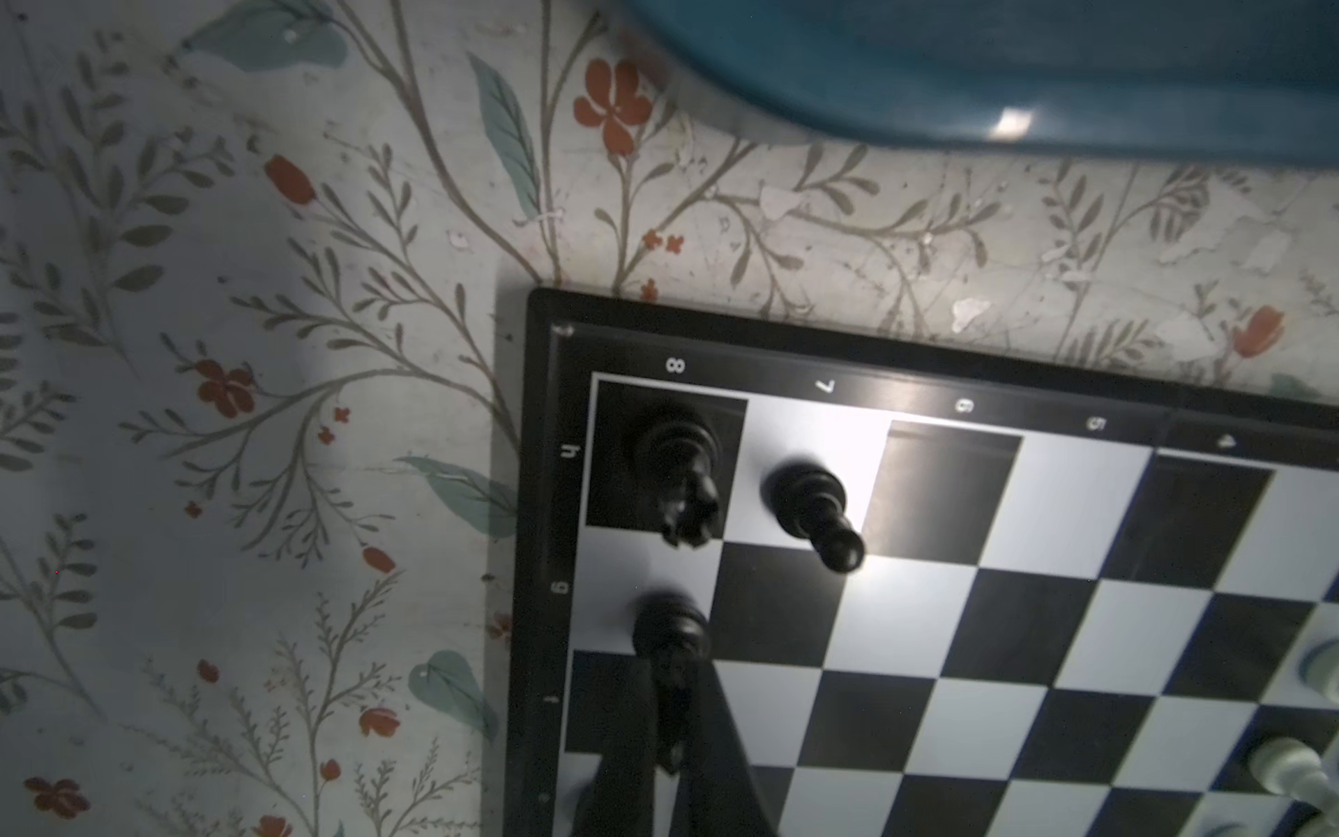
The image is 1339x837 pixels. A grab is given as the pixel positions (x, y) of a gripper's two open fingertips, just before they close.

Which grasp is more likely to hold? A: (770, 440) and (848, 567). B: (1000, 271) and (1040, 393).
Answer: A

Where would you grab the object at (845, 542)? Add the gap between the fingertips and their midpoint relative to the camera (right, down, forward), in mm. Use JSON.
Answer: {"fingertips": [[734, 529], [894, 478]], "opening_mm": 35, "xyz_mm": [31, 17, 100]}

